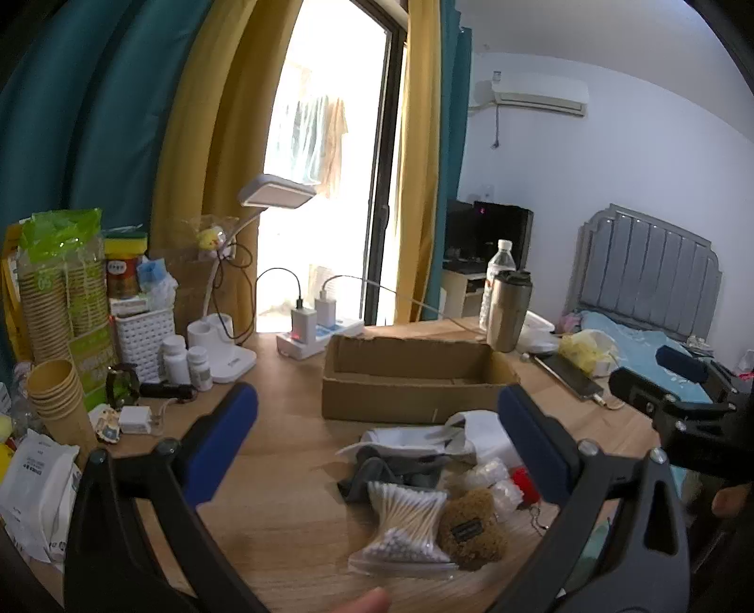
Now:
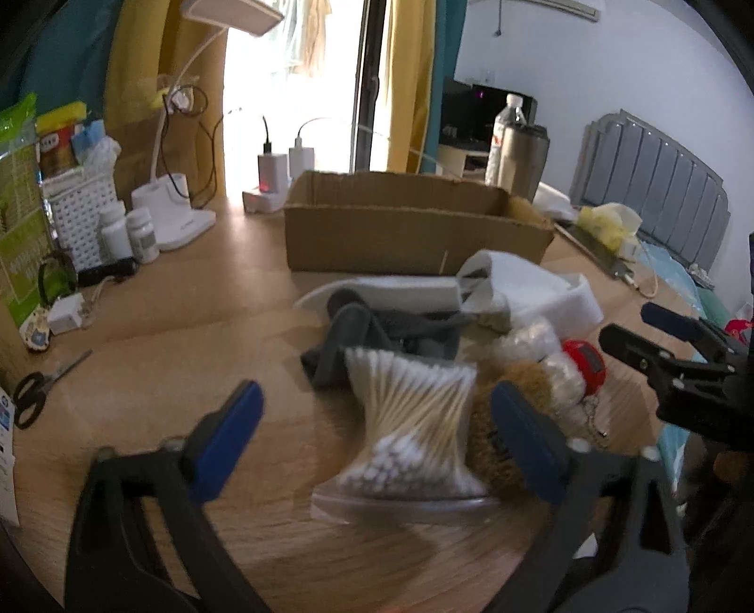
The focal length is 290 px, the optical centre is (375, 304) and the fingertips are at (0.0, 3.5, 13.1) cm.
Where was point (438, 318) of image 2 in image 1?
[426, 461]
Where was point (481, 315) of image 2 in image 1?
[457, 456]
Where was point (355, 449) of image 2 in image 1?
[373, 536]
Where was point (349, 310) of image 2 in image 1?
[371, 461]
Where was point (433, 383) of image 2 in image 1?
[419, 501]
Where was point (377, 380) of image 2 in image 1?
[386, 500]
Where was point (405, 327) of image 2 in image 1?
[405, 469]
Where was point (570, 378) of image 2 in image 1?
[509, 496]
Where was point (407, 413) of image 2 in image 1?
[403, 517]
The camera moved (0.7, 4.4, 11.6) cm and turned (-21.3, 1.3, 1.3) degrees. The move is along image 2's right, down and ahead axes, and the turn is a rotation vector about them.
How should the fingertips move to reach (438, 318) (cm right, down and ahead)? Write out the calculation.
In image 1: (426, 461)
Lens distortion: too large to triangulate
Depth by eye ≈ 18.6 cm
Right of the camera = (x - centre x) × depth / focal length = (438 - 375) × 18.6 / 290 = 4.0 cm
Down from the camera = (y - centre y) × depth / focal length = (318 - 304) × 18.6 / 290 = 0.9 cm
From the fingertips = (right, down, depth) - fingertips = (4.0, 0.9, 18.6) - (0.0, 3.5, 13.1) = (4.0, -2.6, 5.5) cm
If I closed now, would that point be between the fingertips? no
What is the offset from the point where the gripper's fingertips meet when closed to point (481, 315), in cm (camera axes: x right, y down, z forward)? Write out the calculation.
In image 1: (457, 456)
Lens distortion: too large to triangulate
Depth by eye ≈ 21.7 cm
Right of the camera ≈ 8.4 cm
Down from the camera ≈ 0.8 cm
From the fingertips = (right, down, depth) - fingertips = (8.4, 0.8, 21.7) - (0.0, 3.5, 13.1) = (8.4, -2.7, 8.6) cm
If I closed now, would that point be between the fingertips? no
